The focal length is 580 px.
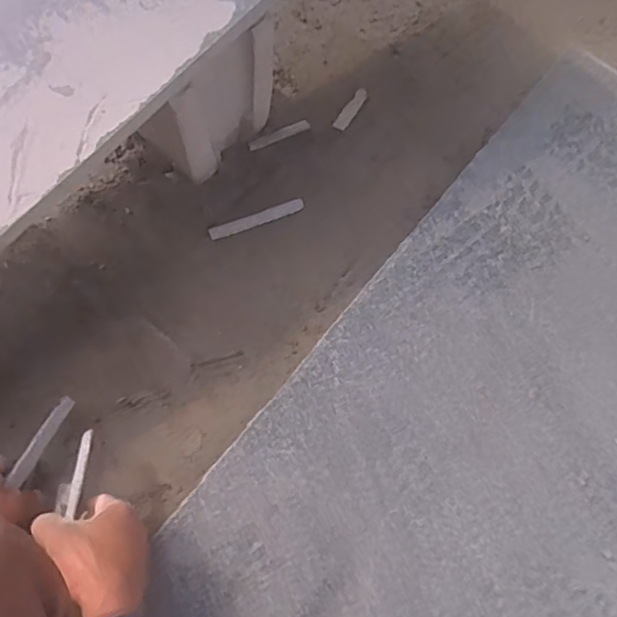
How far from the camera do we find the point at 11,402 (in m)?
0.647

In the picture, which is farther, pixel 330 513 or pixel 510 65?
pixel 510 65

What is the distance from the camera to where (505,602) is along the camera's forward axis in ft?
1.912

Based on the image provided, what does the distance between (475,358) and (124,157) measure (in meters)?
0.497

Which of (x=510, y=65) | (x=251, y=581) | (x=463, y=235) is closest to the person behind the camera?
(x=251, y=581)

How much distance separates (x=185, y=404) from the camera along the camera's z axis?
662 mm

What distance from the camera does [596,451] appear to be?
632mm

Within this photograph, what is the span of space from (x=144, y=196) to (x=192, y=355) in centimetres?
21.1

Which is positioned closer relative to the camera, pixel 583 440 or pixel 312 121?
pixel 583 440

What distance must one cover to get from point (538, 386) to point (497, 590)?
8.70 inches

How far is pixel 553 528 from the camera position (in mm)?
603

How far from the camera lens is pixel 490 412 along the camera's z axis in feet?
2.093

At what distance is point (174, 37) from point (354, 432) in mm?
433

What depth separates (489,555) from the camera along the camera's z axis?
59.4cm

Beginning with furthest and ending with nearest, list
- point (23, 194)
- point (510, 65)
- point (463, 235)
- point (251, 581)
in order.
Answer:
point (510, 65)
point (463, 235)
point (251, 581)
point (23, 194)

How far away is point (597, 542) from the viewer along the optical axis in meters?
0.602

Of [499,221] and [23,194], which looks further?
[499,221]

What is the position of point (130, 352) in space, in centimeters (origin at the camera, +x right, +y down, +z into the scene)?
(-20.8, 5.2, 67.1)

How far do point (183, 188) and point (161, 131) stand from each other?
7.3 cm

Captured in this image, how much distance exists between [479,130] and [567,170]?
121 mm

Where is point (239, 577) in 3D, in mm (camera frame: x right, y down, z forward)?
(-71, 276, 583)

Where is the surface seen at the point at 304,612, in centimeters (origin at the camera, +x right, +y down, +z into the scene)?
(-0.4, 30.8, 57.6)

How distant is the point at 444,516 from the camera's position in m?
0.604
